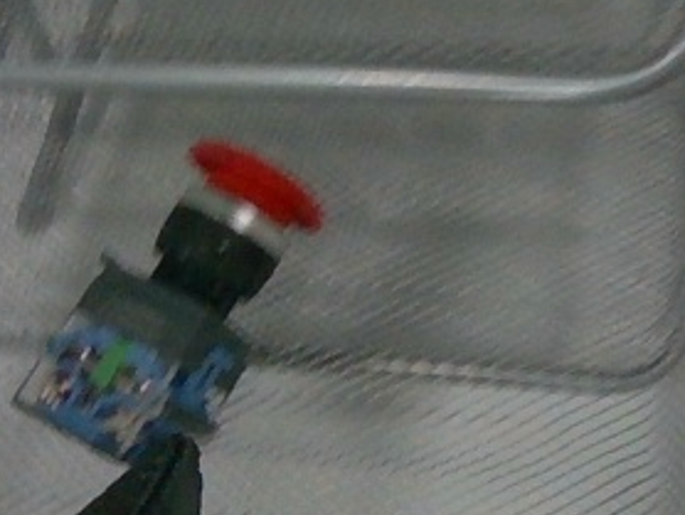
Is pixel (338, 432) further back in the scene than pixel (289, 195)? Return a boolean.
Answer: True
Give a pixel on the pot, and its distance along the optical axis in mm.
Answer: No pot in view, so I can't say.
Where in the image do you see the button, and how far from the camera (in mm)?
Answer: (173, 309), 239 mm
